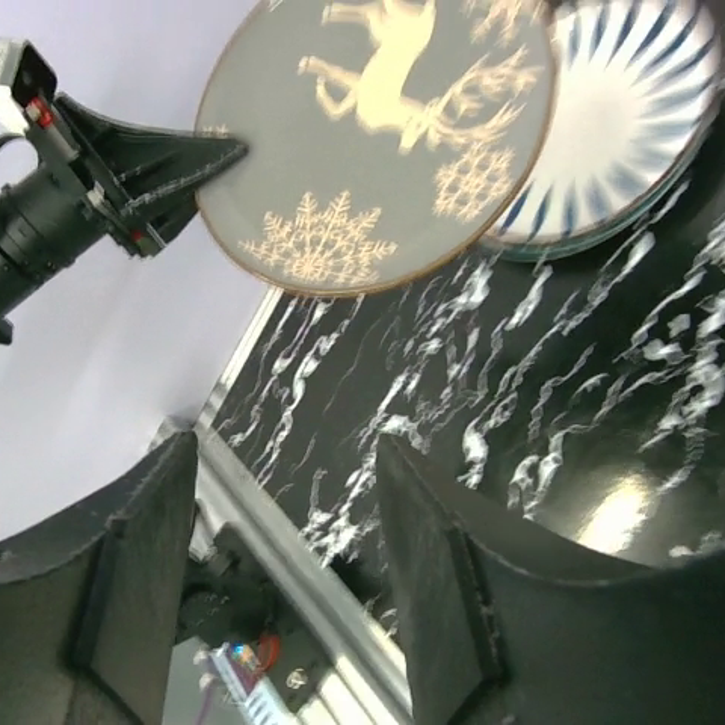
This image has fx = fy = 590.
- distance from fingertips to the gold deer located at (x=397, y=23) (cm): 27.4
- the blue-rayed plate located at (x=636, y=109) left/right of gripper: right
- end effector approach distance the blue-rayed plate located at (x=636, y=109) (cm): 34.4
